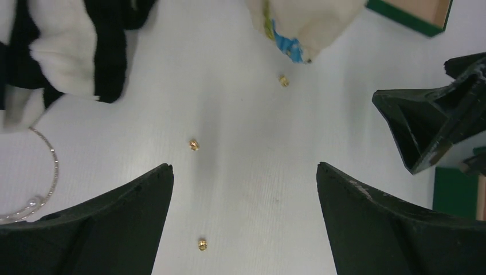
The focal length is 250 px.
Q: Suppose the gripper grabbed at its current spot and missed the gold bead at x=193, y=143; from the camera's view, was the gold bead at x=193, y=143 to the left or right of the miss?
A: left
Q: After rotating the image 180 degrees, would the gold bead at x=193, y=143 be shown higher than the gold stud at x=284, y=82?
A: yes
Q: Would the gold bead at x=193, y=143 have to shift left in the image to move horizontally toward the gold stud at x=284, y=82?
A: no
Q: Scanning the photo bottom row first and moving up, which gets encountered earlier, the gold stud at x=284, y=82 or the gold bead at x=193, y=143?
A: the gold bead
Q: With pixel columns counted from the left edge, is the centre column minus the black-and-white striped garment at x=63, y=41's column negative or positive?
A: positive
